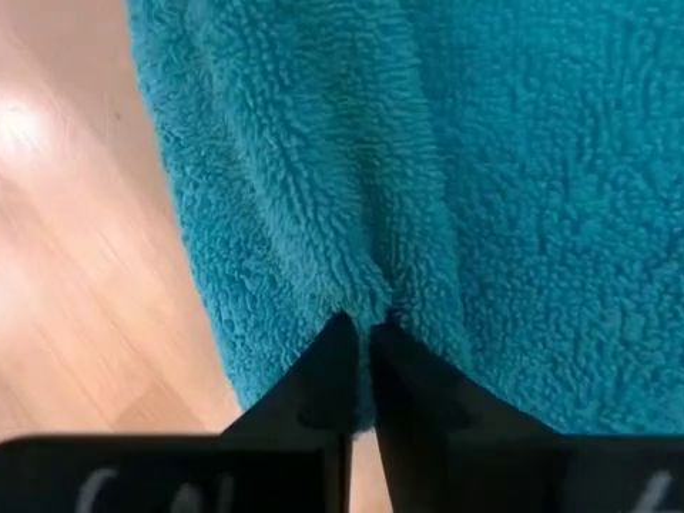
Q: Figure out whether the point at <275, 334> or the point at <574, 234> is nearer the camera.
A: That would be the point at <574, 234>.
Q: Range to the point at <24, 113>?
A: About 15.6 cm.
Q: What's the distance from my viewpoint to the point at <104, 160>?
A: It's about 14.7 cm away.
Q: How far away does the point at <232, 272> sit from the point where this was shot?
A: The depth is 12.2 cm.
